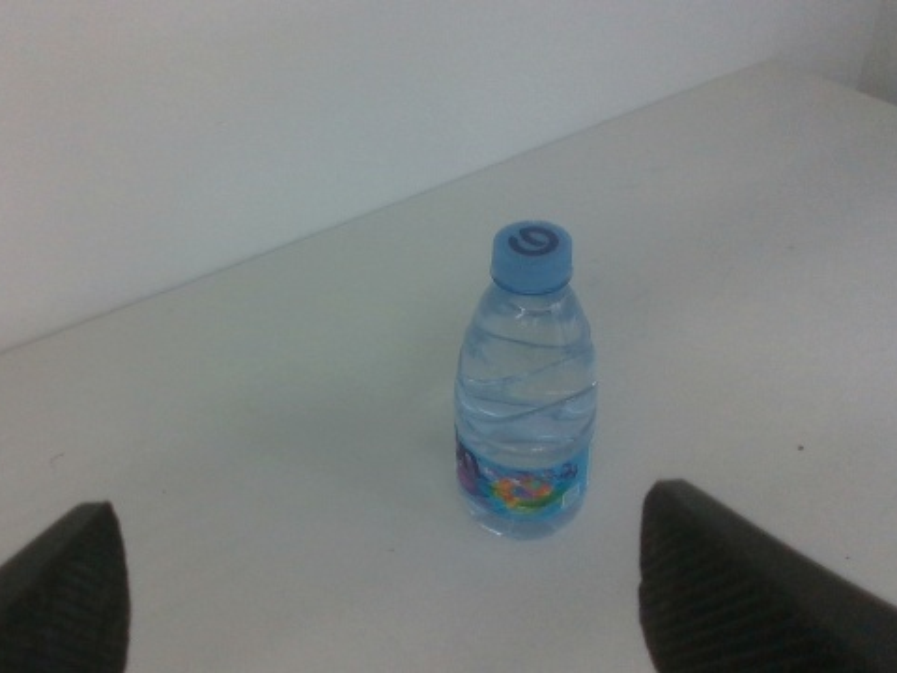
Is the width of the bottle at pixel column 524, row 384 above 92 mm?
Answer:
no
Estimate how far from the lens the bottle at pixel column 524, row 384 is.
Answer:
342 mm
